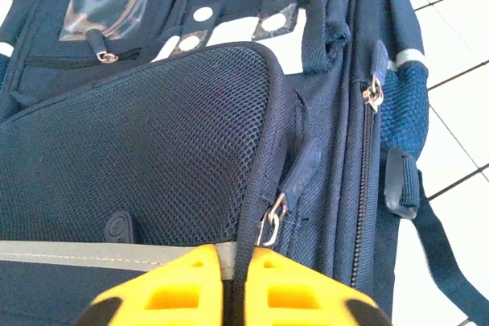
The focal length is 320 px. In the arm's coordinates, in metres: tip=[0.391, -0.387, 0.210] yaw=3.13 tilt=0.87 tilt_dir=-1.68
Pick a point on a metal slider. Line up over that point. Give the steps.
Metal slider: pixel (272, 218)
Spot straight below the gripper: (207, 276)
Offset right in the image ≈ 0.010 m
Offset up in the image ≈ 0.012 m
Image right, in the arm's axes = (cos(yaw), sin(yaw)) = (cos(3.13), sin(3.13)) = (-1.000, 0.012)
Image up, in the arm's axes = (-sin(yaw), cos(yaw)) = (-0.012, -1.000)
Move = offset right × image right + offset up × image up = 0.010 × (-1.000, 0.012) + 0.012 × (-0.012, -1.000) = (-0.010, -0.012) m
New position = tip + move = (0.391, -0.387) + (-0.010, -0.012) = (0.381, -0.399) m
Length of the move = √((-0.010)² + (-0.012)²) = 0.016 m
Already lined up (within 0.02 m)? 0.016 < 0.02, so yes
